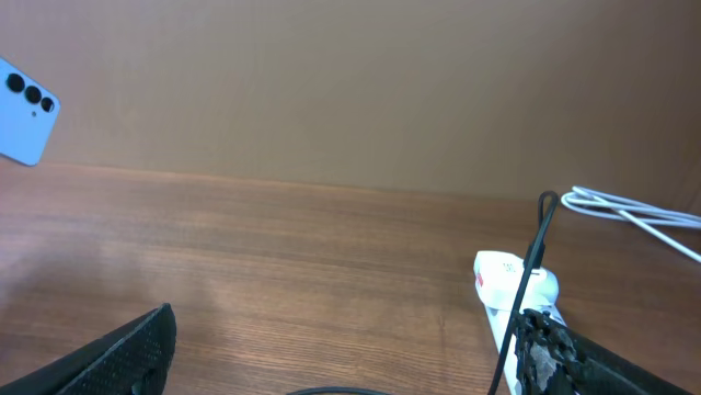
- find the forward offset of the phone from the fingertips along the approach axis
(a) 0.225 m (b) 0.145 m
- a
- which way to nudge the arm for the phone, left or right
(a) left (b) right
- a
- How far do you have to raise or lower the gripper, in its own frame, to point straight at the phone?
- up: 0.018 m
